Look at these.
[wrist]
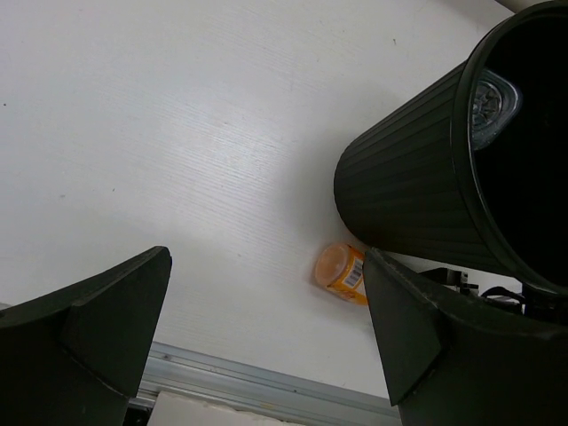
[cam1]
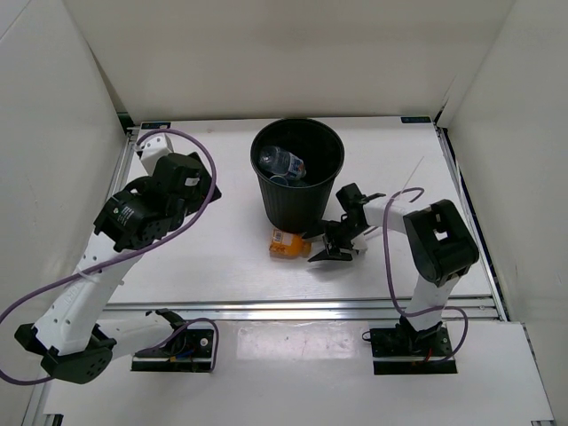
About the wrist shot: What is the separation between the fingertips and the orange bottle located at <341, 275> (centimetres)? 29.7
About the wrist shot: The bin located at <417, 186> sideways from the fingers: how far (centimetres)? right by 12.7
